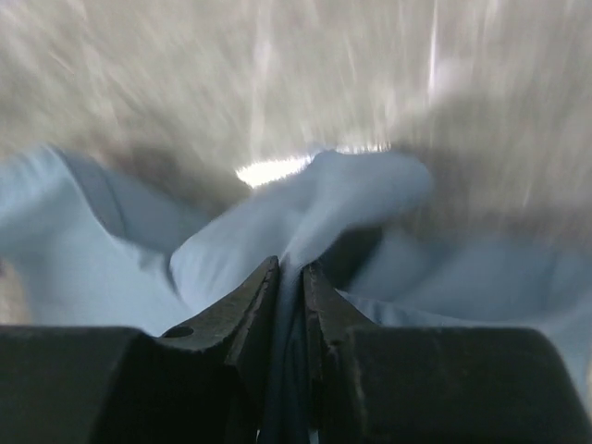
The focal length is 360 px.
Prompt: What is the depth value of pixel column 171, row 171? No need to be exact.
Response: 31 cm

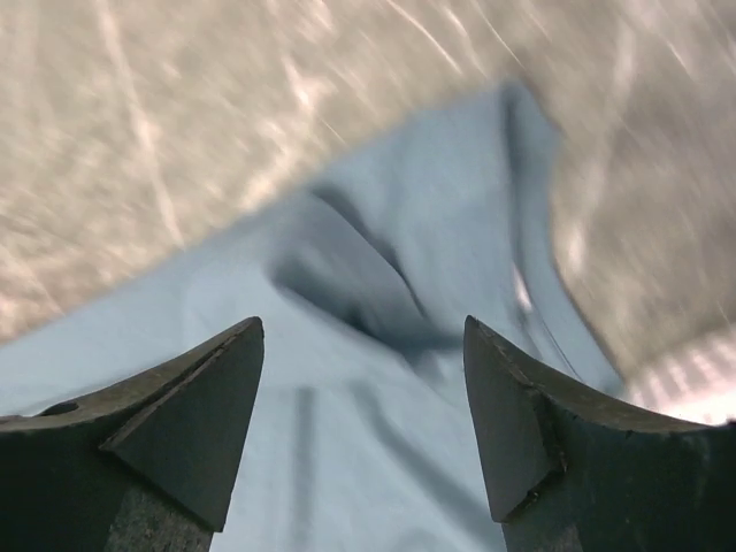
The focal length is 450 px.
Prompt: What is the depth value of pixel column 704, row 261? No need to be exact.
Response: 23 cm

